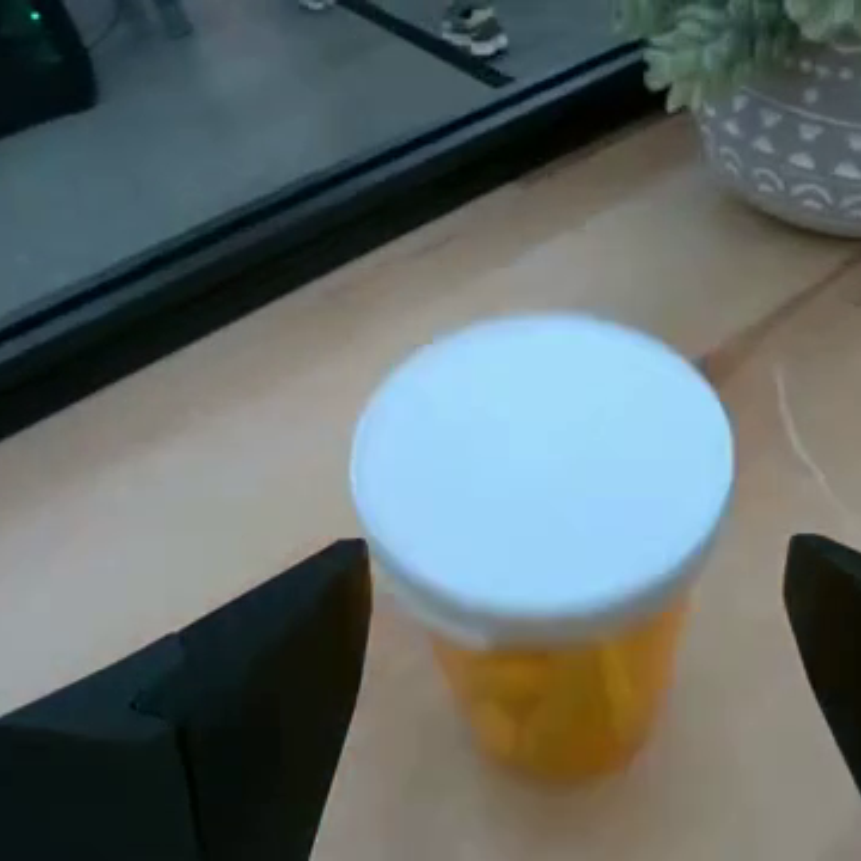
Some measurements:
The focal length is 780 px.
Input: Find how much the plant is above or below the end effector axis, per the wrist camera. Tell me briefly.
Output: Roughly 81 mm up.
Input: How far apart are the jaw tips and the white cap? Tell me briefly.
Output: About 25 mm from the white cap.
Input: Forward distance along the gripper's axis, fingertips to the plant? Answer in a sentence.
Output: I'd say 92 mm.
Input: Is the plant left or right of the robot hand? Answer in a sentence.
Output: I'd say right.
